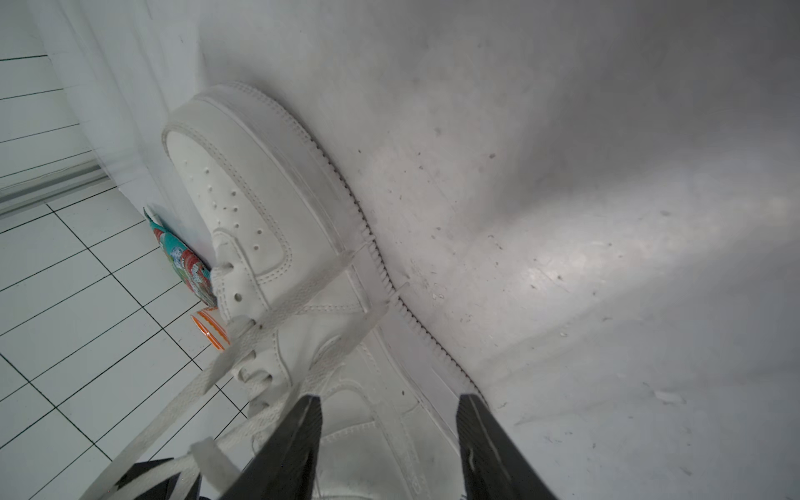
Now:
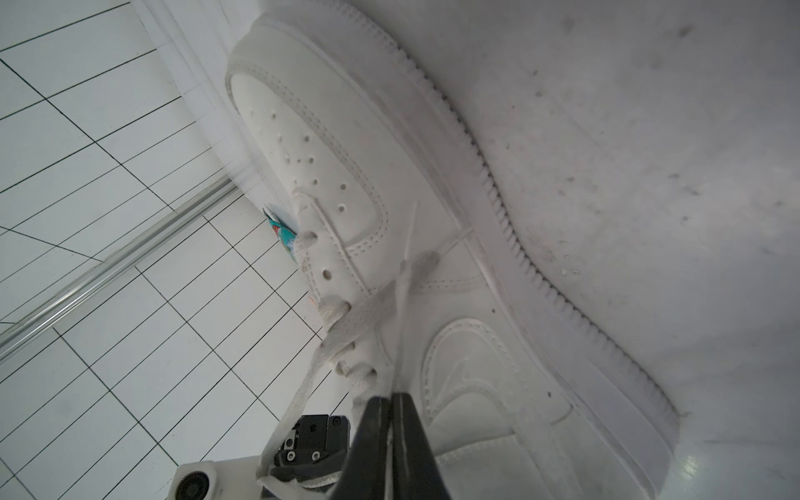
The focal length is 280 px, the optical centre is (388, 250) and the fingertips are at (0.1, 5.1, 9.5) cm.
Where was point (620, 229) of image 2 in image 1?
[466, 266]
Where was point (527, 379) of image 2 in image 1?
[387, 381]
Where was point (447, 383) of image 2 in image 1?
[327, 383]
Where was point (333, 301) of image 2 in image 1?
[241, 319]
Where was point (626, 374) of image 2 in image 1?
[456, 379]
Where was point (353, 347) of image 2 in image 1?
[254, 357]
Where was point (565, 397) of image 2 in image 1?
[414, 395]
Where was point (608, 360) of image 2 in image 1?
[446, 369]
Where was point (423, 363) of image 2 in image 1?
[310, 368]
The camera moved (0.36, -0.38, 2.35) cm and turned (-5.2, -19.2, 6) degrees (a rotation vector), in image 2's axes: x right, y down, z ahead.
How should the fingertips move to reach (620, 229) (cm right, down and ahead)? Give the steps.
Same point in image 1: (466, 266)
Lens distortion: small
Without the rotation = (466, 266) rotated by (5.2, 19.2, -6) degrees = (582, 226)
Parallax in x = 582 - 620 = -38 px
Pixels from centre = 582 - 388 = 194 px
Depth = (focal length × move right - pixels from centre × move ahead) / parallax = (280 × 0.36 - 194 × 2.35) / (-38) = (100.8 - 455.9) / (-38) = -355.1 / (-38) = 9.3 cm
Right of the camera = (x - centre x) × depth / focal length = (620 - 388) × 9.3 / 280 = 7.7 cm
Down from the camera = (y - centre y) × depth / focal length = (229 - 250) × 9.3 / 280 = -0.7 cm
From the fingertips = (right, down, depth) - fingertips = (7.7, -0.7, 9.3) - (0.1, 5.1, 9.5) = (7.6, -5.8, -0.2) cm
Would the fingertips close on that exact spot? no
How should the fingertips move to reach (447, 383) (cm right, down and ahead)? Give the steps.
Same point in image 1: (327, 383)
Lens distortion: small, but non-square pixels can throw off triangulation
Depth ≈ 10.4 cm
Right of the camera ≈ 2.2 cm
Down from the camera ≈ 4.6 cm
From the fingertips = (right, down, depth) - fingertips = (2.2, 4.6, 10.4) - (0.1, 5.1, 9.5) = (2.1, -0.5, 0.9) cm
Would the fingertips close on that exact spot? maybe
